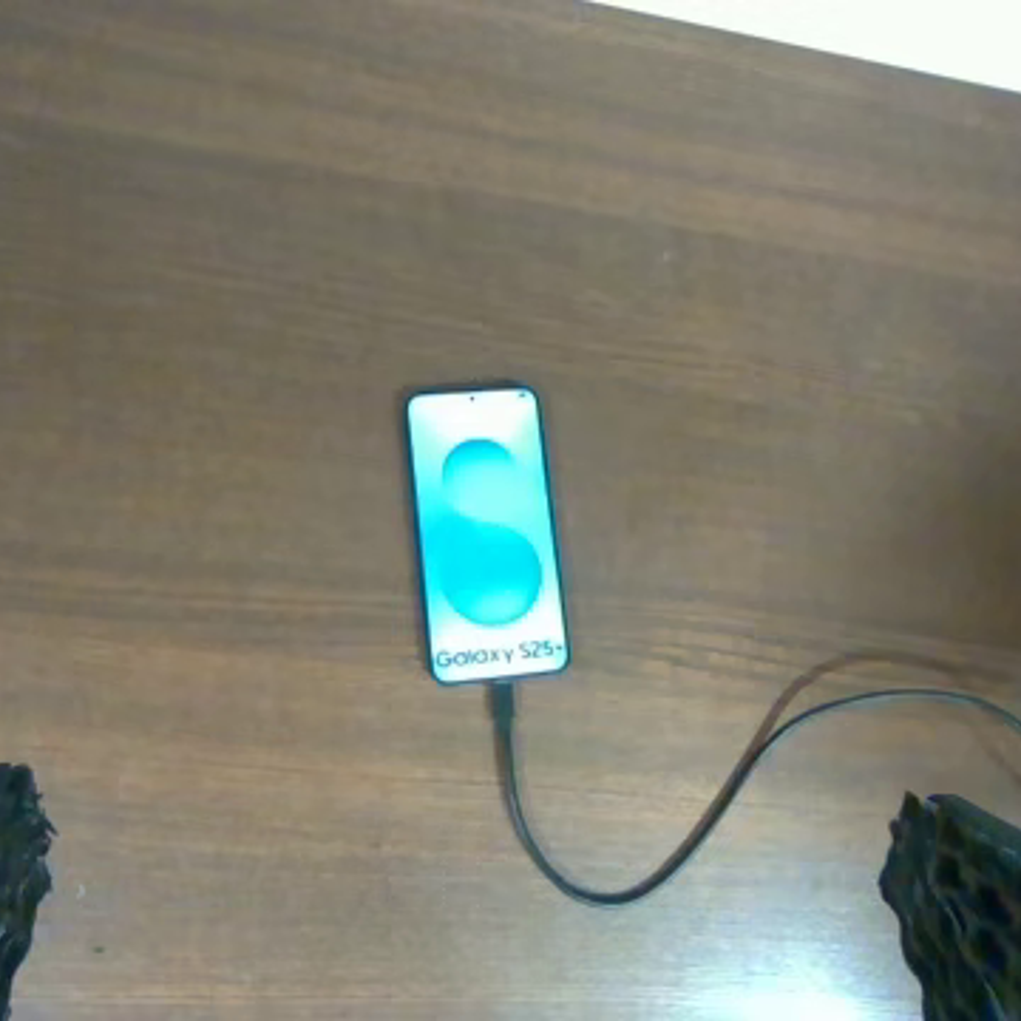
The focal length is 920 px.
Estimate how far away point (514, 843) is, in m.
0.480
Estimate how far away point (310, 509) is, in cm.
49.3
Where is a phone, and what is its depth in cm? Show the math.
Position in the image: (492, 579)
Opposite edges: (472, 389), (501, 679)
Size in the image = √((501 - 472)² + (679 - 389)²) = 291 px
Physical size ≈ 16.0 cm
Distance from the camera = focal length · physical size / size in the image = 920 · 16.0 / 291 = 50.6 cm
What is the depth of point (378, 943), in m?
0.459
